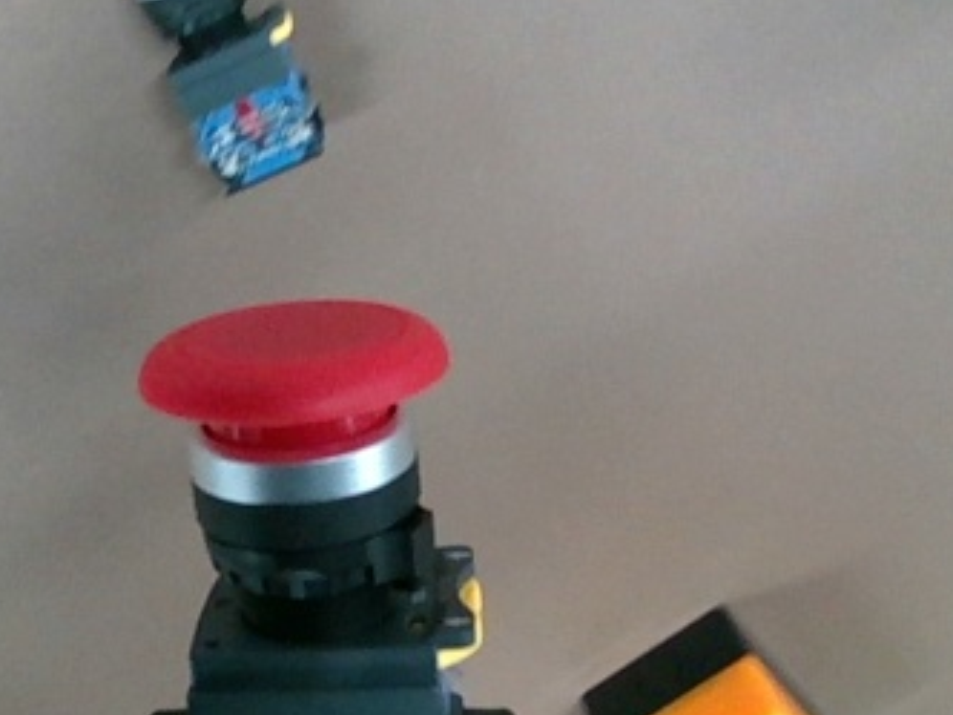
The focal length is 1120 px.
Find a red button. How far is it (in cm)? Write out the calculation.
Position in the image: (285, 380)
Opposite edges: (146, 399), (445, 362)
Size in pixels = sqrt((445 - 146)^2 + (399 - 362)^2) = 301 px
True size ≈ 3.9 cm
Depth = focal length * true size / size in pixels = 1120 * 3.9 / 301 = 14.5 cm
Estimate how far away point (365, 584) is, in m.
0.146
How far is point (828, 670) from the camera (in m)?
0.462
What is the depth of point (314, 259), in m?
0.371
